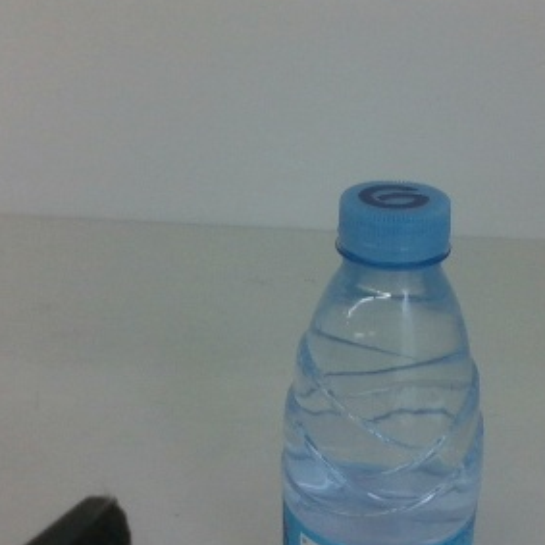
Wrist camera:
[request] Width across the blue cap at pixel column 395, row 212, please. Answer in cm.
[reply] about 2.9 cm
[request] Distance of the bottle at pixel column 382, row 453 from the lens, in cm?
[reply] about 24.6 cm
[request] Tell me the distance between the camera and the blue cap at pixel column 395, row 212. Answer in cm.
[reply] about 23.1 cm
